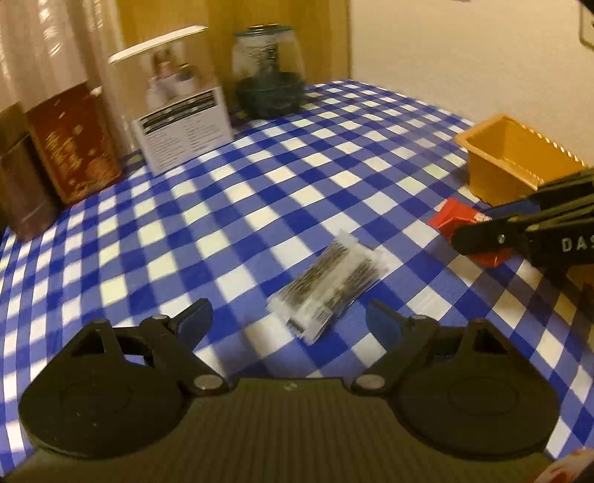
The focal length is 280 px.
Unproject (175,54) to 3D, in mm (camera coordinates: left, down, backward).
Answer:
(143, -226, -274)

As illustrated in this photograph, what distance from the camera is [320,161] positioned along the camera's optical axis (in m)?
0.338

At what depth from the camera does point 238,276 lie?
22.5 cm

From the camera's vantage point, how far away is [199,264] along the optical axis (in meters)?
0.238

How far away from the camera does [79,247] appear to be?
264 millimetres

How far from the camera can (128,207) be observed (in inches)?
12.19

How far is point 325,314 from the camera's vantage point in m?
0.173

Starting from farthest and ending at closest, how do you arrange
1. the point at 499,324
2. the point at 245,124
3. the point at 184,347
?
1. the point at 245,124
2. the point at 499,324
3. the point at 184,347

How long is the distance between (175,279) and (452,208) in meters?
0.230

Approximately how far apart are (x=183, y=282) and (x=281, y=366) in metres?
0.112

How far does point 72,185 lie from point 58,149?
6.1cm

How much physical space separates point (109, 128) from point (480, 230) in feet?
1.433

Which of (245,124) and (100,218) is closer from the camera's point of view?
(100,218)

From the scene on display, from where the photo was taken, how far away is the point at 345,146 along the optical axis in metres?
0.362

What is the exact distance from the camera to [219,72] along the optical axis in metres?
0.441

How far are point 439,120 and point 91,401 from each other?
21.69 inches

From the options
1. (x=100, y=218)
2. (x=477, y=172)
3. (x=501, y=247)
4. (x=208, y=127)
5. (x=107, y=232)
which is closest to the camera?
(x=501, y=247)

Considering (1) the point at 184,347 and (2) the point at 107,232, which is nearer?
(1) the point at 184,347

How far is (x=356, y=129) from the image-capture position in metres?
0.401

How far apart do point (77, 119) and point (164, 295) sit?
0.276 metres

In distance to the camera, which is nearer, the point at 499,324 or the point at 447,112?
the point at 499,324

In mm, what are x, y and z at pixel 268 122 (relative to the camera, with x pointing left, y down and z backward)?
(35, -188, -439)

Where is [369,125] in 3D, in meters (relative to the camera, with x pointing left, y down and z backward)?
(-0.129, -0.176, -0.408)
